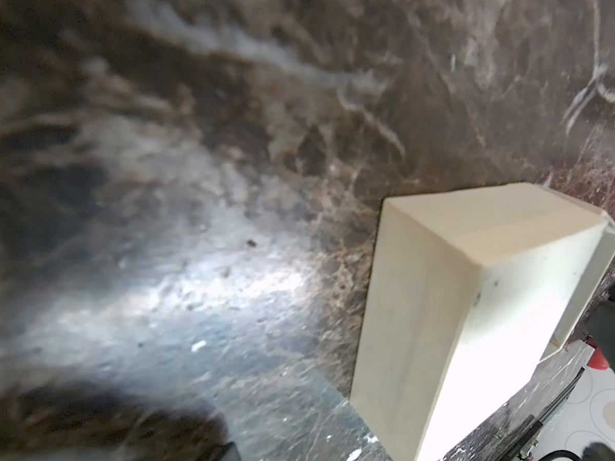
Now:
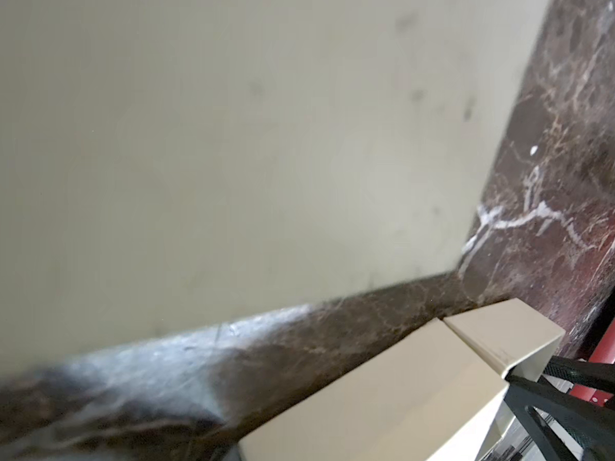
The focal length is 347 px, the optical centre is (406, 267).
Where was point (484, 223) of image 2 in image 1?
[594, 76]
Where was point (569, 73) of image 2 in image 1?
out of view
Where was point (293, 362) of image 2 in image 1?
[467, 139]
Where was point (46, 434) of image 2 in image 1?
[347, 81]
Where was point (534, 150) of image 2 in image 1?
out of view
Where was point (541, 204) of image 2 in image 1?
out of view
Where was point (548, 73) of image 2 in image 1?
out of view
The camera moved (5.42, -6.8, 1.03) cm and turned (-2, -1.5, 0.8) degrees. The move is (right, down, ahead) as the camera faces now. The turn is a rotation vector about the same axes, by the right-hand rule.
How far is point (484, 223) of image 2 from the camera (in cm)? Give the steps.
Match in image 1: (594, 76)
Lens distortion: small, but non-square pixels can throw off triangulation
Depth by eye: about 13.7 cm
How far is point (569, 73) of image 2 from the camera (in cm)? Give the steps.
Match in image 1: out of view, so can't triangulate
Depth by eye: about 12.7 cm
